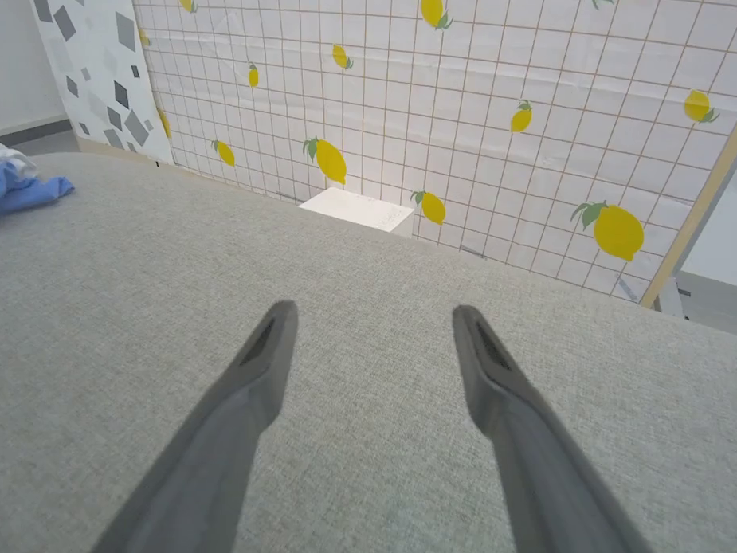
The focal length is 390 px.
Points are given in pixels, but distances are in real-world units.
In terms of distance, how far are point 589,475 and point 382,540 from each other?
92 millimetres

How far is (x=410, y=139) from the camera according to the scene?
0.762 m

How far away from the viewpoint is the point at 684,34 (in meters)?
0.501

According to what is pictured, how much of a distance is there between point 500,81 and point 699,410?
1.947 feet

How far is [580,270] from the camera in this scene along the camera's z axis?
0.727 m

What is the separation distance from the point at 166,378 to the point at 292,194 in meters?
0.861

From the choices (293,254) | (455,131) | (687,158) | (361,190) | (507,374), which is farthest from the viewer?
(361,190)

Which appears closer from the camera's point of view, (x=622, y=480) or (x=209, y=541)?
(x=209, y=541)

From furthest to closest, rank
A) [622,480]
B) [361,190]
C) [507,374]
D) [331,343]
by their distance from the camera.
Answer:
1. [361,190]
2. [331,343]
3. [622,480]
4. [507,374]

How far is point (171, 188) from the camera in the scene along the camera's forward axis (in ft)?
1.202

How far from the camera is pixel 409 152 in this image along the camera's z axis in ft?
2.544

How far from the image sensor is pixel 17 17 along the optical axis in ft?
4.395

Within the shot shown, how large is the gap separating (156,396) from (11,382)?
7.1 cm

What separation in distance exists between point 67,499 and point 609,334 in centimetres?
26.6

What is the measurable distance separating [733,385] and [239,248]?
0.300 meters

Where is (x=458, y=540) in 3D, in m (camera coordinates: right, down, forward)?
(0.030, 0.087, 0.128)

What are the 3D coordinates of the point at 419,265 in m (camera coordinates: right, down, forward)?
(0.035, -0.007, 0.272)

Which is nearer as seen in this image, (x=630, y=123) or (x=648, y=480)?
(x=648, y=480)

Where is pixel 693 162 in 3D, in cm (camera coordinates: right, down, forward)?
(47.1, -16.6, 56.3)

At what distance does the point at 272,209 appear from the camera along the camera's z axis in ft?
1.094

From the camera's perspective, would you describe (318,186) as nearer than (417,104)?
No

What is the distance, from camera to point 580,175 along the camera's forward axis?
648 millimetres

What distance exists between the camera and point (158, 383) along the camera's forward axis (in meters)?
0.174
